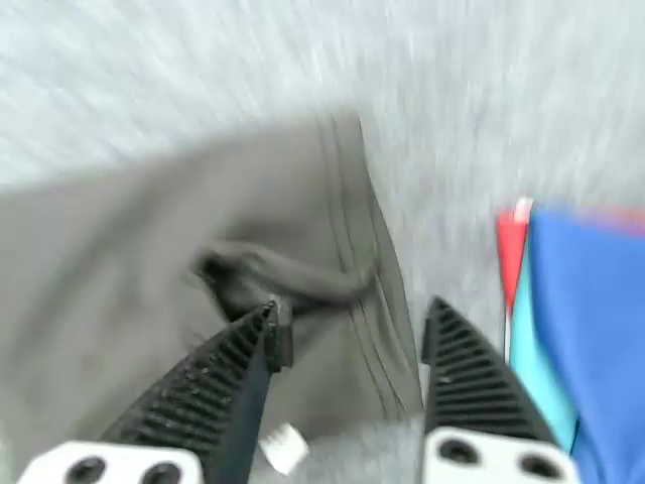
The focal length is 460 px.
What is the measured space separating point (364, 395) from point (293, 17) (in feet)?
0.673

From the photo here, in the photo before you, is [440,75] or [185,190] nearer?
[185,190]

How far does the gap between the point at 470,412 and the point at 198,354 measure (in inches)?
2.24

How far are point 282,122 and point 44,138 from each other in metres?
0.116

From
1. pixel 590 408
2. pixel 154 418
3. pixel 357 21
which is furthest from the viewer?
pixel 357 21

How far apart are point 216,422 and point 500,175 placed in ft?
0.797

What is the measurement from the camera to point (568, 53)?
0.976ft

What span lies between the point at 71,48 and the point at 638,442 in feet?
1.067

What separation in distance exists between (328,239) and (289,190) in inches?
1.26

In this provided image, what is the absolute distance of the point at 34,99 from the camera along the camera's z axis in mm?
220

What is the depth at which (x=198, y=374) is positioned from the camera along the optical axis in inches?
3.75

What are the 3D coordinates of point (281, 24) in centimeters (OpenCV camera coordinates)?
(-1.5, -11.6, 25.2)

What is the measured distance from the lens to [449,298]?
260 mm

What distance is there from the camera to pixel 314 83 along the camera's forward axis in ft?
0.832

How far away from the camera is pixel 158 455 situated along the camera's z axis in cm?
7.2

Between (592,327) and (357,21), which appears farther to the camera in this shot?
(357,21)

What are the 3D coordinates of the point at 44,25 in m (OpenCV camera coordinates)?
(-0.129, -0.103, 0.223)

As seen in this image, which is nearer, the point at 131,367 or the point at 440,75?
the point at 131,367

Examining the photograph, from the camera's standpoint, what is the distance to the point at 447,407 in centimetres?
8.6

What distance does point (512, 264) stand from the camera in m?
0.235

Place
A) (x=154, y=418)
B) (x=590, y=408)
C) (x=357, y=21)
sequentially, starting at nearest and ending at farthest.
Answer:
(x=154, y=418)
(x=590, y=408)
(x=357, y=21)

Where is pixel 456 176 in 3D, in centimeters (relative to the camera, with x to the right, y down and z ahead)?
(8.5, -3.5, 26.9)

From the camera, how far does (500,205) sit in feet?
0.899
